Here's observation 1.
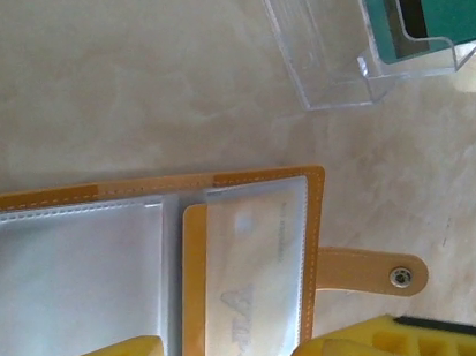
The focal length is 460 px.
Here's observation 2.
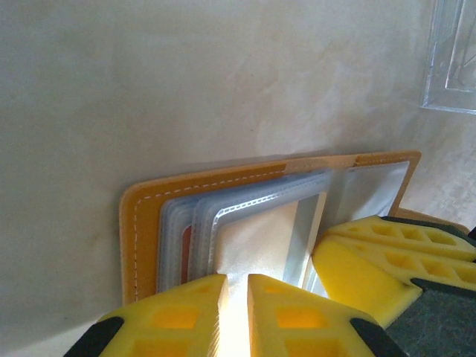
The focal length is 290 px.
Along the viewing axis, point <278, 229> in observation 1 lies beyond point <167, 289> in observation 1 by three centimetres.
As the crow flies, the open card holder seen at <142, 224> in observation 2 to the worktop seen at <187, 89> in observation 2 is four centimetres.
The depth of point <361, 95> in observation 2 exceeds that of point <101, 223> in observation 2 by five centimetres.
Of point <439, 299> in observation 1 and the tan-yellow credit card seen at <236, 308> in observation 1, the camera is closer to the tan-yellow credit card seen at <236, 308> in observation 1.
